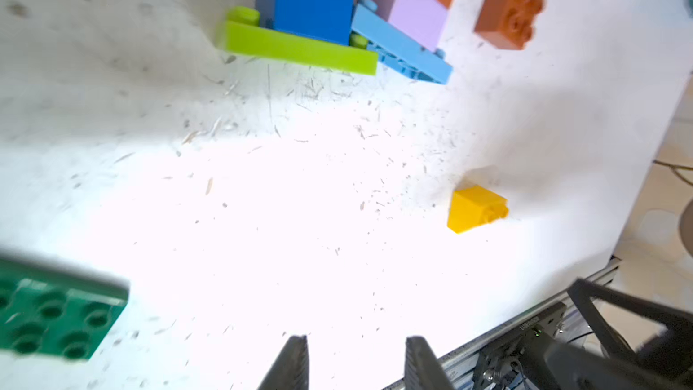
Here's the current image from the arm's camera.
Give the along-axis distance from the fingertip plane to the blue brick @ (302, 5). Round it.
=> 0.07m.
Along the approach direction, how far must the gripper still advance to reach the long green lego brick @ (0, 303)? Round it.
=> 0.02m.
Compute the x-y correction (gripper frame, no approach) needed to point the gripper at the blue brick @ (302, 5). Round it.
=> Left by 0.02m; up by 0.09m.
